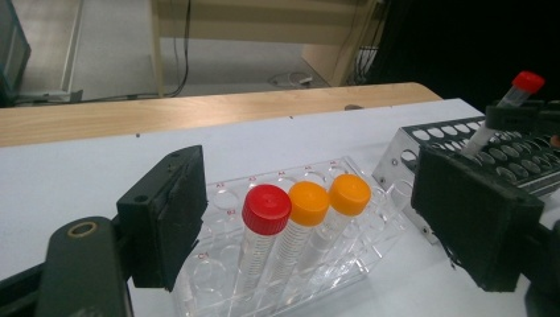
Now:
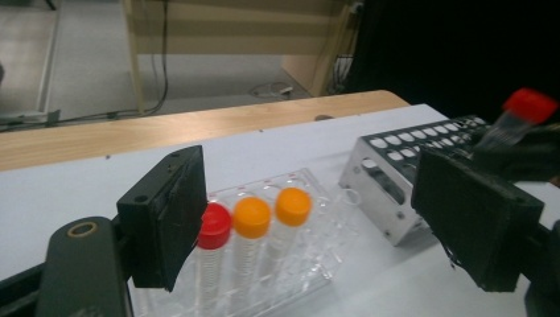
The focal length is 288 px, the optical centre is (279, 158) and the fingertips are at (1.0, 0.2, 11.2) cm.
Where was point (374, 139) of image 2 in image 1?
[417, 130]
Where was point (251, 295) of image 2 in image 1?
[287, 287]
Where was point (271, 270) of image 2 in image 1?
[315, 261]
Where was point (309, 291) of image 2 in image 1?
[343, 286]
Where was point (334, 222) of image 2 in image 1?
[380, 215]
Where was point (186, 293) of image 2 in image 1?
[228, 280]
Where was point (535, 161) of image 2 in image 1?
out of view
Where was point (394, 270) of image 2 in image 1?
[431, 269]
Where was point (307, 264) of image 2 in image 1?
[346, 258]
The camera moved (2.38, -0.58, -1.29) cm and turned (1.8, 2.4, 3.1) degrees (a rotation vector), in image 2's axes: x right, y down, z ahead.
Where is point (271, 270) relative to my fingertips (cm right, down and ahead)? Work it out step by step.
In image 1: (315, 261)
Lens distortion: small
Corrected for the turn = (315, 261) rotated by (-1.8, -2.4, -3.1) degrees = (309, 269)
Shift in x = 309 - 271 = 38 px
Pixels from centre = 309 - 279 = 30 px
Depth = (focal length * move right - pixels from centre * move ahead) / shift = (288 * 2.38 - 30 * (-1.29)) / 38 = (685.44 - (-38.7)) / 38 = 724.14 / 38 = 19.1 cm
Right of the camera = (x - centre x) * depth / focal length = (271 - 279) * 19.1 / 288 = -0.5 cm
Down from the camera = (y - centre y) * depth / focal length = (270 - 158) * 19.1 / 288 = 7.4 cm
Offset = (right, down, depth) - fingertips = (-0.5, 7.4, 19.1) - (1.0, 0.2, 11.2) = (-1.5, 7.2, 7.9) cm
Would the fingertips close on that exact spot? no
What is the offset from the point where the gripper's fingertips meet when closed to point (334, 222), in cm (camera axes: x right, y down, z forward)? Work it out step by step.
In image 1: (380, 215)
Lens distortion: small
Corrected for the turn = (380, 215) rotated by (-1.8, -2.4, -3.1) degrees = (370, 218)
Shift in x = 370 - 334 = 36 px
Pixels from centre = 370 - 279 = 91 px
Depth = (focal length * move right - pixels from centre * move ahead) / shift = (288 * 2.38 - 91 * (-1.29)) / 36 = (685.44 - (-117.39)) / 36 = 802.83 / 36 = 22.3 cm
Right of the camera = (x - centre x) * depth / focal length = (334 - 279) * 22.3 / 288 = 4.3 cm
Down from the camera = (y - centre y) * depth / focal length = (222 - 158) * 22.3 / 288 = 5.0 cm
Offset = (right, down, depth) - fingertips = (4.3, 5.0, 22.3) - (1.0, 0.2, 11.2) = (3.3, 4.8, 11.1) cm
Would the fingertips close on that exact spot? no
